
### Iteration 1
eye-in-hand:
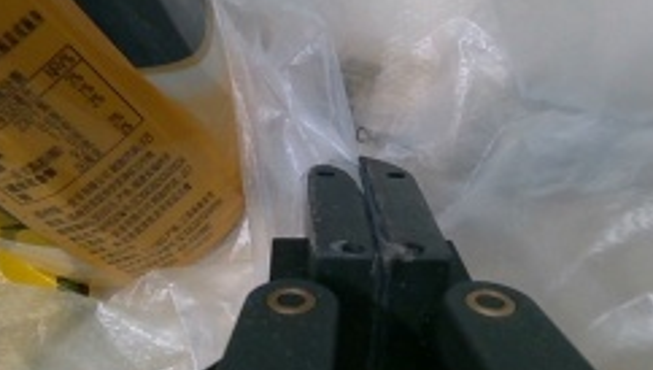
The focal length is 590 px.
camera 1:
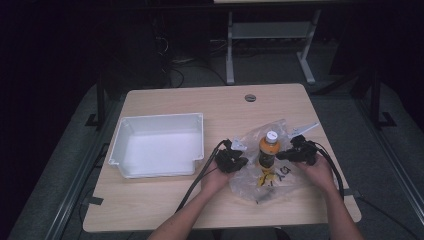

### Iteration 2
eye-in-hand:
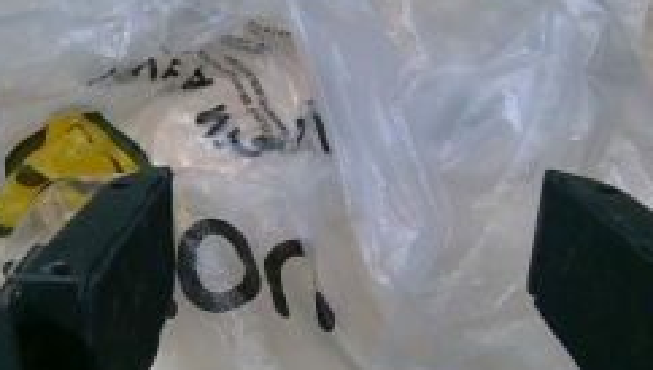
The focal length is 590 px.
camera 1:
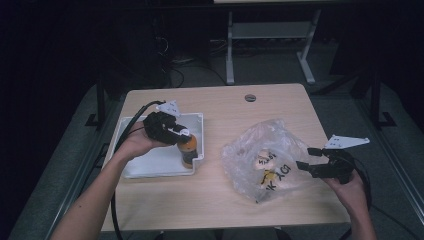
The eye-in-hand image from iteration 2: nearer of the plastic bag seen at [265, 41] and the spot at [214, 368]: The spot at [214, 368].
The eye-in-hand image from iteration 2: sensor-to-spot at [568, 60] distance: 18.7 centimetres.
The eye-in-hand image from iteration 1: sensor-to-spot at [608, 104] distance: 16.5 centimetres.
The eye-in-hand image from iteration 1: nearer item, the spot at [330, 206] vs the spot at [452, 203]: The spot at [330, 206].
